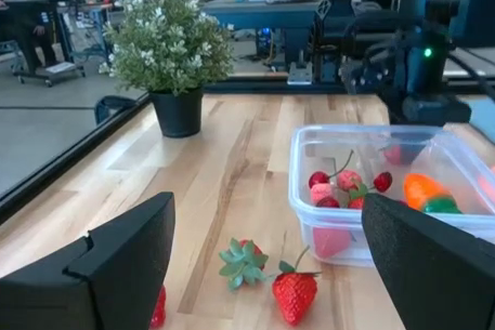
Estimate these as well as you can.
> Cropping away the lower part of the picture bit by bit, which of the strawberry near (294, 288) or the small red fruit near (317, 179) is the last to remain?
the small red fruit
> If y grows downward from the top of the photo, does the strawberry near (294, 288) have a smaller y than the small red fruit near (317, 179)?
no
